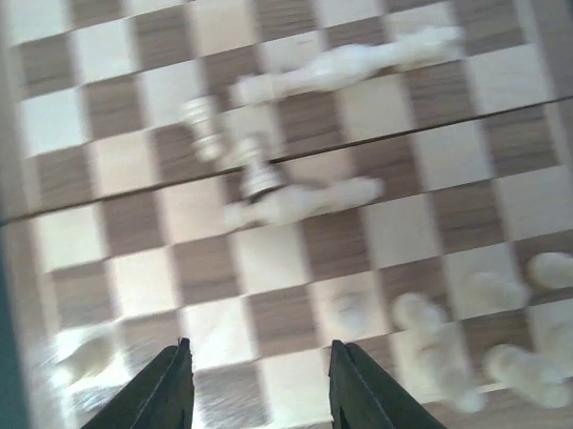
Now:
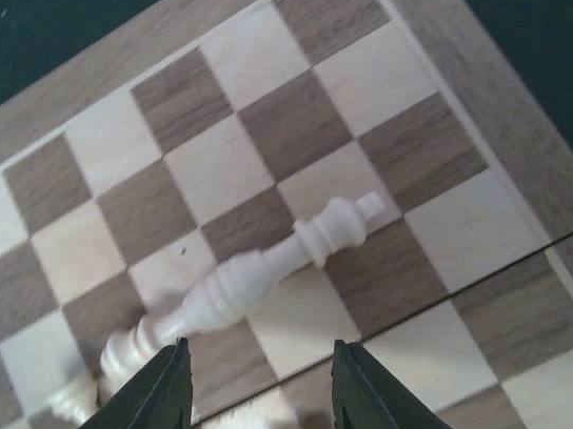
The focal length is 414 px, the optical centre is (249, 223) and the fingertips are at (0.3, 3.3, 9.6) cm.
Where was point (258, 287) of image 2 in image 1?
[363, 68]
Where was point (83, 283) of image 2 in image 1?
[223, 45]
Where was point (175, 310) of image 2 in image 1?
[296, 70]
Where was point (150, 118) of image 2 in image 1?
out of view
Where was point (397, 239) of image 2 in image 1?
[455, 72]
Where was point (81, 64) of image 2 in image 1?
out of view
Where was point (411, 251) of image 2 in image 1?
[460, 82]
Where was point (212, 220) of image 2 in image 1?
[334, 26]
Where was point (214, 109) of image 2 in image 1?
out of view
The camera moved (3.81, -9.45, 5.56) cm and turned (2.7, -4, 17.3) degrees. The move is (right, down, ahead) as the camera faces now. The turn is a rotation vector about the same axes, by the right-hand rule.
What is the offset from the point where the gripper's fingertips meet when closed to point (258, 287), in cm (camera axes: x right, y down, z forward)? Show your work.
Match in image 1: (363, 68)
Lens distortion: small
Corrected for the turn = (363, 68) rotated by (-2.7, 4, -17.3) degrees = (343, 56)
Shift in y = 56 - 287 = -231 px
Pixels from centre = 56 - 223 = -167 px
Depth = (focal length * move down - pixels from centre * move ahead) / shift = (414 * (-9.45) - (-167) * 5.56) / (-231) = (-3912.3 - (-928.52)) / (-231) = -2983.78 / (-231) = 12.9 cm
Right of the camera = (x - centre x) * depth / focal length = (258 - 249) * 12.9 / 414 = 0.3 cm
Down from the camera = (y - centre y) * depth / focal length = (287 - 223) * 12.9 / 414 = 2.0 cm
Offset = (right, down, depth) - fingertips = (0.3, 2.0, 12.9) - (0.3, 3.3, 9.6) = (0.0, -1.3, 3.3) cm
Would the fingertips close on that exact spot? no
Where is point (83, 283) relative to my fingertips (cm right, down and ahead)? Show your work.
Match in image 1: (223, 45)
Lens distortion: small
Corrected for the turn = (223, 45) rotated by (-2.7, 4, -17.3) degrees = (204, 79)
Shift in y = 79 - 283 = -204 px
Pixels from centre = 79 - 223 = -144 px
Depth = (focal length * move down - pixels from centre * move ahead) / shift = (414 * (-9.45) - (-144) * 5.56) / (-204) = (-3912.3 - (-800.64)) / (-204) = -3111.66 / (-204) = 15.3 cm
Right of the camera = (x - centre x) * depth / focal length = (83 - 249) * 15.3 / 414 = -6.1 cm
Down from the camera = (y - centre y) * depth / focal length = (283 - 223) * 15.3 / 414 = 2.2 cm
Offset = (right, down, depth) - fingertips = (-6.1, 2.2, 15.3) - (0.3, 3.3, 9.6) = (-6.4, -1.1, 5.7) cm
Would the fingertips close on that exact spot? no
